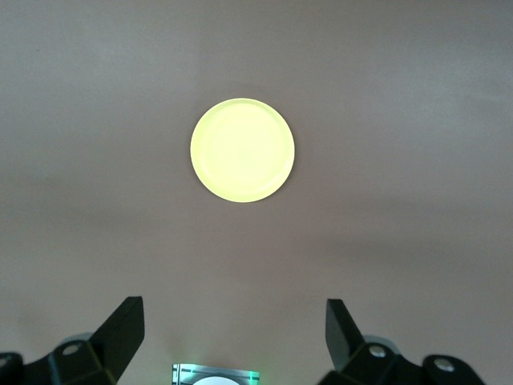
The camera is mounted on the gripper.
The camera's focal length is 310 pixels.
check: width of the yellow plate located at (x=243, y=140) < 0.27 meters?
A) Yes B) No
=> A
